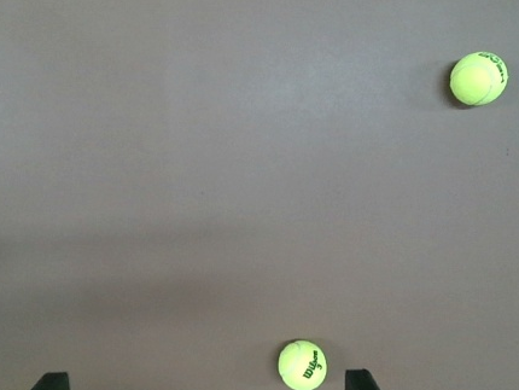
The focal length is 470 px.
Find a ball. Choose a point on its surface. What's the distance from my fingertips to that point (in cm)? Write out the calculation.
Where the fingertips would meet: at (208, 377), depth ≈ 16.4 cm
Ball: at (479, 75), depth ≈ 57.8 cm
Forward = object depth - fingertip depth = 57.8 - 16.4 = 41.4 cm
Right of the fingertips ≈ 31.0 cm
Down from the fingertips ≈ -22.4 cm
Total distance = √(forward² + right² + down²) = √(41.4² + 31.0² + (-22.4)²) = 56.4 cm
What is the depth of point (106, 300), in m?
0.692
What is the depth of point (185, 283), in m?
0.685
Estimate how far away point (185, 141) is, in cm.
65.7
